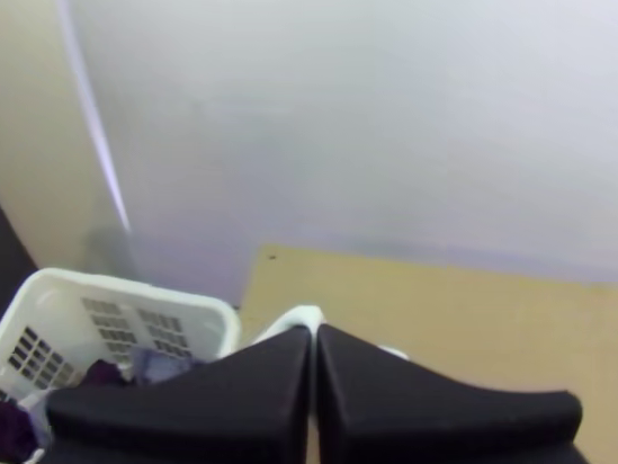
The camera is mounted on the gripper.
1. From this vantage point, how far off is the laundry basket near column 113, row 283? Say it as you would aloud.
fifty-four centimetres
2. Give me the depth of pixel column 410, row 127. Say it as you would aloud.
fifty-seven centimetres
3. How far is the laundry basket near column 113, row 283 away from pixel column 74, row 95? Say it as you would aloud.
forty centimetres
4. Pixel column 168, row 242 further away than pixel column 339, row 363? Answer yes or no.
yes
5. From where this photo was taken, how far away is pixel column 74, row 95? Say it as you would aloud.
sixty-four centimetres
